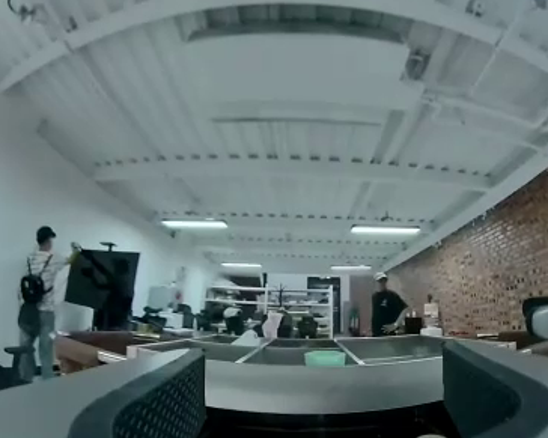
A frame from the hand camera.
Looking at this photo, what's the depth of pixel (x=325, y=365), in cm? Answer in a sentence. From where the picture was taken, pixel (x=325, y=365) is about 32 centimetres away.
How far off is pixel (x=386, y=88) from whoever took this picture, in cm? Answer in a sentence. Judging by eye, pixel (x=386, y=88) is 131 centimetres from the camera.
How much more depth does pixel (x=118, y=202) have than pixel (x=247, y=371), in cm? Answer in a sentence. Taking pixel (x=247, y=371) as the reference, pixel (x=118, y=202) is farther away by 333 centimetres.
